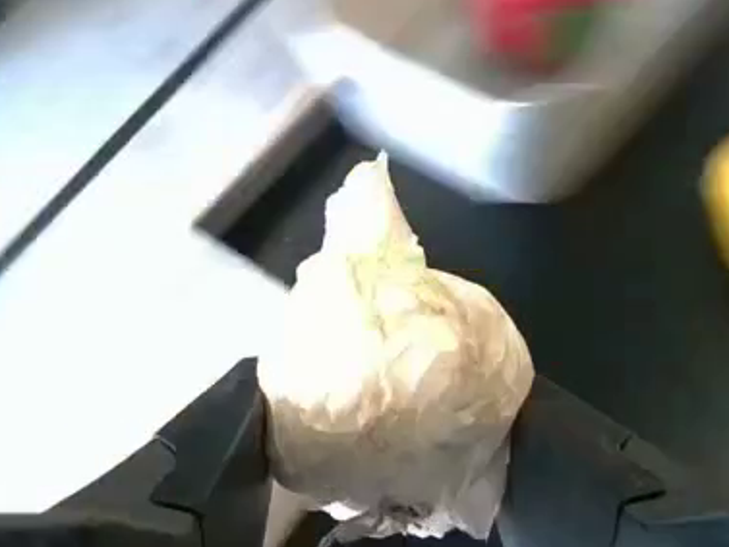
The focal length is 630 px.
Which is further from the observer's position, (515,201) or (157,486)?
(515,201)

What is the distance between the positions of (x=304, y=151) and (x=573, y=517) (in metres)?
0.309

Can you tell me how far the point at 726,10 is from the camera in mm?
311

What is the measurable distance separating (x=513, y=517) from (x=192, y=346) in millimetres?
260

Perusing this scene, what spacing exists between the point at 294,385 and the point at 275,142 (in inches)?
11.71

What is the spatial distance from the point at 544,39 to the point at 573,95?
85mm

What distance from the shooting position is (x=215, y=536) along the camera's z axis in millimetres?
60

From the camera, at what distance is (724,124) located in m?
0.299

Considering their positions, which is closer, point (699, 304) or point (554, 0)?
point (699, 304)

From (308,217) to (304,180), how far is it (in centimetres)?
2.4

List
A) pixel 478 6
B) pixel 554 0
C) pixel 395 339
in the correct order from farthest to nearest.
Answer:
pixel 478 6 > pixel 554 0 > pixel 395 339

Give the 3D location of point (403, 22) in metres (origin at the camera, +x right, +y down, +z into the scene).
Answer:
(0.020, -0.132, 0.333)

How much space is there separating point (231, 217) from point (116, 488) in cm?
30.1

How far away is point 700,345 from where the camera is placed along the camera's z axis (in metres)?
0.256

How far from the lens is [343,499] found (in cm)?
8.9

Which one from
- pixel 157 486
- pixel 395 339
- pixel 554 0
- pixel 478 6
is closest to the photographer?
pixel 157 486

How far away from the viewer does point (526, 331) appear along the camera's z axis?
0.279 m

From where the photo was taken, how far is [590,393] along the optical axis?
0.258m

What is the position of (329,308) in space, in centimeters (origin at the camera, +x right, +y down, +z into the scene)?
(-0.5, 0.5, 8.9)

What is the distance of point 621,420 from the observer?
0.822 ft

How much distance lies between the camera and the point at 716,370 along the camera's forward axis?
25.0 cm

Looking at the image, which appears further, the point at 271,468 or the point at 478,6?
the point at 478,6

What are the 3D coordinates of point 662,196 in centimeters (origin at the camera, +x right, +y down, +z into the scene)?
(13.3, -3.5, 29.0)
